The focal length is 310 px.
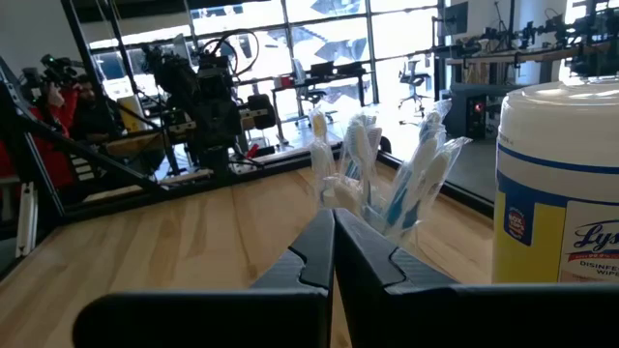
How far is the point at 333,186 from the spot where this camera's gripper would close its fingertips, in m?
0.139

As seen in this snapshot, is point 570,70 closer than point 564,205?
No

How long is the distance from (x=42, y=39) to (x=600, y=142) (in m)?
4.127

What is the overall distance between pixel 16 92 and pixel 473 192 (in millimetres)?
853

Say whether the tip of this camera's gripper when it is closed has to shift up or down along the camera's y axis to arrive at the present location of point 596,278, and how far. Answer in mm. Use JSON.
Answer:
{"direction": "down", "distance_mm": 43}

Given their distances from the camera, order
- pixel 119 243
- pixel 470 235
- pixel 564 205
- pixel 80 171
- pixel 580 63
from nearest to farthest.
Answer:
pixel 564 205
pixel 470 235
pixel 119 243
pixel 80 171
pixel 580 63

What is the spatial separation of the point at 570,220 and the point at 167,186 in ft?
2.358

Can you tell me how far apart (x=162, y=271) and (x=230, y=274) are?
10.8 centimetres

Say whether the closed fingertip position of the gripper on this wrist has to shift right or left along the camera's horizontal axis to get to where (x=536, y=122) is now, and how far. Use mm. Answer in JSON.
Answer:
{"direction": "right", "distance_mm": 118}

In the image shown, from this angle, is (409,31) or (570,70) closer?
(570,70)

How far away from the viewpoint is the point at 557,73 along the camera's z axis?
2.809 m

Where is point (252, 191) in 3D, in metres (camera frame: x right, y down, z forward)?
(-0.119, 0.046, 0.679)

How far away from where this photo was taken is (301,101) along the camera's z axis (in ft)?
13.558

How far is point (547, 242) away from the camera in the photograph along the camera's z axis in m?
0.185

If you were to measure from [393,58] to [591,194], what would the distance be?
4.970m

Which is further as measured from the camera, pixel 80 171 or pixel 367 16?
pixel 367 16

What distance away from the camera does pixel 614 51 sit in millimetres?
2632

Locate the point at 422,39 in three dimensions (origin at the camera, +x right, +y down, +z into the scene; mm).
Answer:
(1707, -1964, 4662)

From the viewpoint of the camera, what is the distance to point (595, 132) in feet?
0.509

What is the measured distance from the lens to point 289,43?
4.416 meters

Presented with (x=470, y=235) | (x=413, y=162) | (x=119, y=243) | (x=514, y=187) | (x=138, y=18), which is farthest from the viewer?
(x=138, y=18)

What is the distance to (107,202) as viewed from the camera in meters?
0.709

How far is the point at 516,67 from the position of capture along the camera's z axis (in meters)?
2.836

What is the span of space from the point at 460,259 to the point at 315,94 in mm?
3957

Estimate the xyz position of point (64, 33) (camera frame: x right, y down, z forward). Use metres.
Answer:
(-2.374, -1.337, 3.023)

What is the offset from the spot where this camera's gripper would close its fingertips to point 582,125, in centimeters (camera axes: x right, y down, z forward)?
(12.9, -4.2, 4.9)

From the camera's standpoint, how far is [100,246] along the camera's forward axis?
1.768 feet
